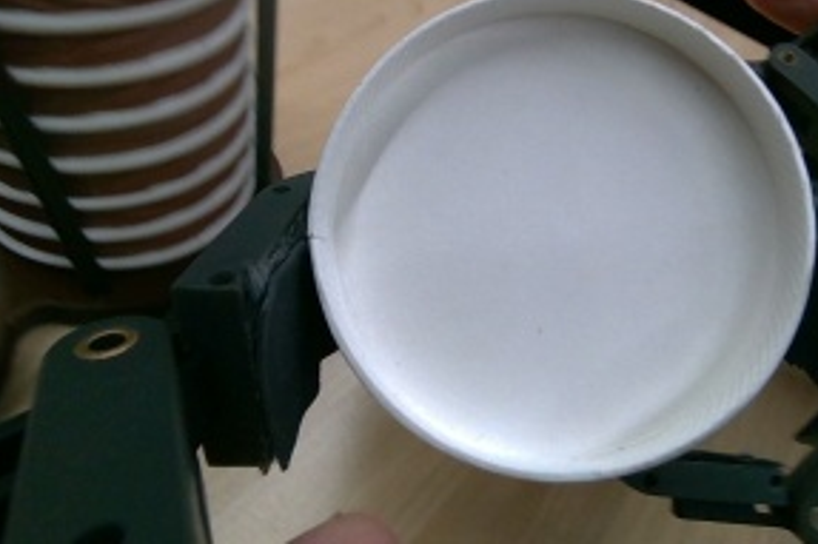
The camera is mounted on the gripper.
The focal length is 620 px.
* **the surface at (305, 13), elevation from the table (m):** 0.00
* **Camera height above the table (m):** 0.19
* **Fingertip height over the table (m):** 0.11
